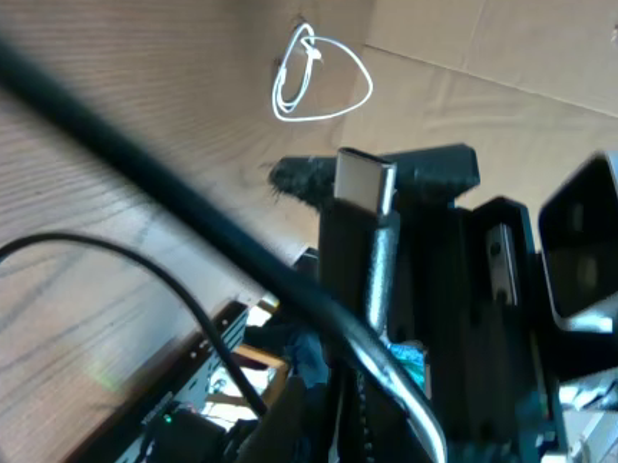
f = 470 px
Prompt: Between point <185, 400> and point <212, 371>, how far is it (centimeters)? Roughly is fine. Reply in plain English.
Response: Point <185, 400> lies at a distance from point <212, 371> of about 6 cm.

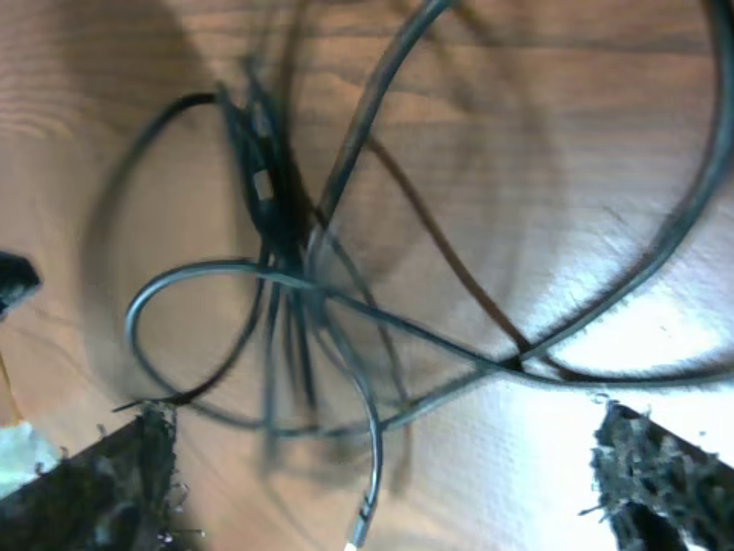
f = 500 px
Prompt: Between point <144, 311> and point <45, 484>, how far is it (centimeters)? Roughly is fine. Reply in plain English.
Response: Point <144, 311> lies at a distance from point <45, 484> of about 33 cm.

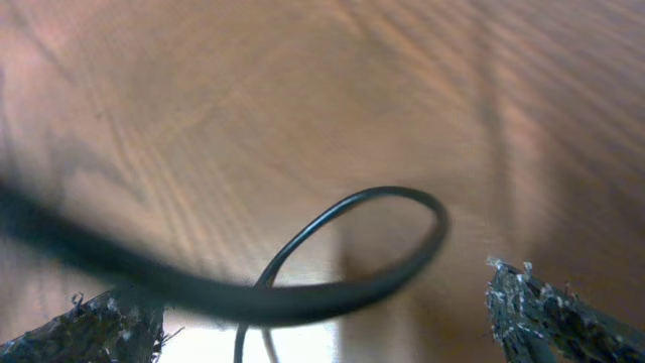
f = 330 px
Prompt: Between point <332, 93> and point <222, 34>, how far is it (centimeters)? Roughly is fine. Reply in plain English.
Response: Point <332, 93> lies at a distance from point <222, 34> of about 11 cm.

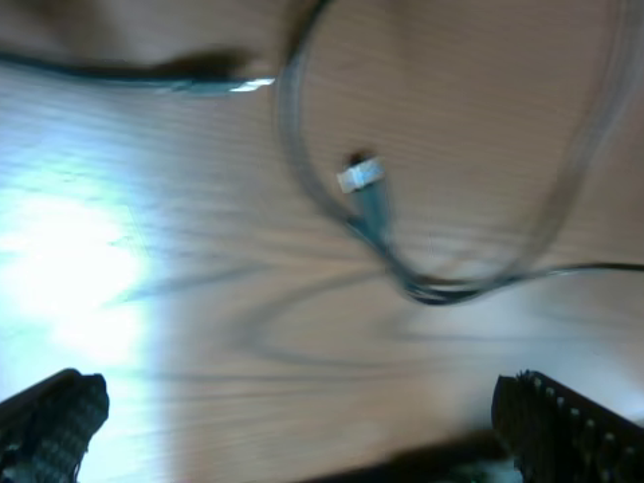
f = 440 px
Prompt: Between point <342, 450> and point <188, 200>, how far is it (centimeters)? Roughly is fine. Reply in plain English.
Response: Point <342, 450> lies at a distance from point <188, 200> of about 25 cm.

